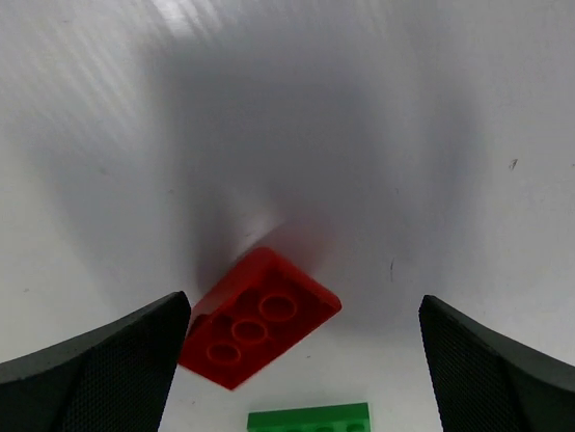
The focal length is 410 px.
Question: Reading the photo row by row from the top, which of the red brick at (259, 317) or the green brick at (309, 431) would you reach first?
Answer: the red brick

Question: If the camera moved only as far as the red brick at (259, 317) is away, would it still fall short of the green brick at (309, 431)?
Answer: yes

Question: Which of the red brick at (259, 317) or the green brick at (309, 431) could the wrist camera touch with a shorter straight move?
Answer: the red brick

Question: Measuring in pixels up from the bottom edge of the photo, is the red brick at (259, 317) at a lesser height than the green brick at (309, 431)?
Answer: no

